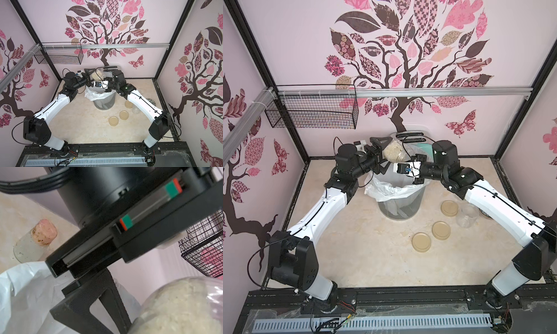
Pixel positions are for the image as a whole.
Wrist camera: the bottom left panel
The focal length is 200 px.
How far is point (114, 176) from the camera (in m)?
0.10
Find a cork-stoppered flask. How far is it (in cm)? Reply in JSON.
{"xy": [35, 242], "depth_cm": 45.7}
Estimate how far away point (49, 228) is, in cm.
44.9
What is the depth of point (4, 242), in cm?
48.6
